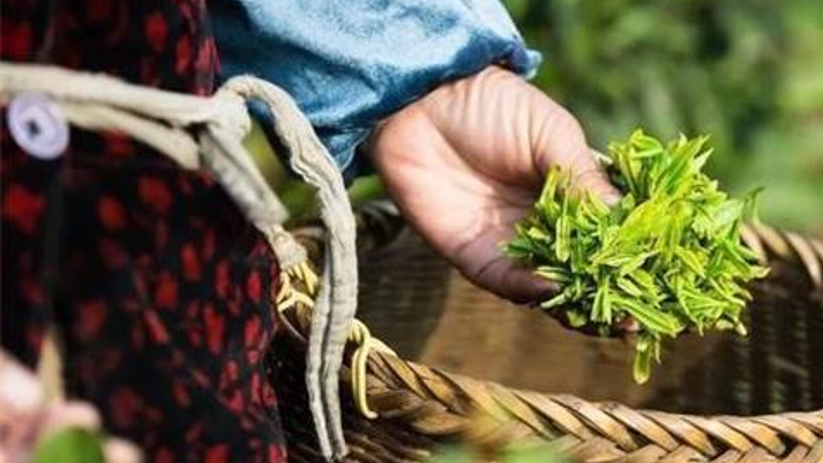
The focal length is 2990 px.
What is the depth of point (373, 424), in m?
1.264
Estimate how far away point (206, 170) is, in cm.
110.3
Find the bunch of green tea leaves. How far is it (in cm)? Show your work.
Position in the image: (644, 247)
Edges: (516, 234), (765, 268)
Size in the image = √((765 − 516)² + (268 − 234)²) = 251 px
Physical size ≈ 11.1 cm
Depth = focal length × physical size ÷ size in the image = 2990 × 11.1 ÷ 251 = 132.2 cm
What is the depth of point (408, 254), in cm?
156.7
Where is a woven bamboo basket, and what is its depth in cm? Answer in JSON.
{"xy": [609, 427], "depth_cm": 122.3}
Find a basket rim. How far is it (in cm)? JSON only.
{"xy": [684, 431], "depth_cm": 122.7}
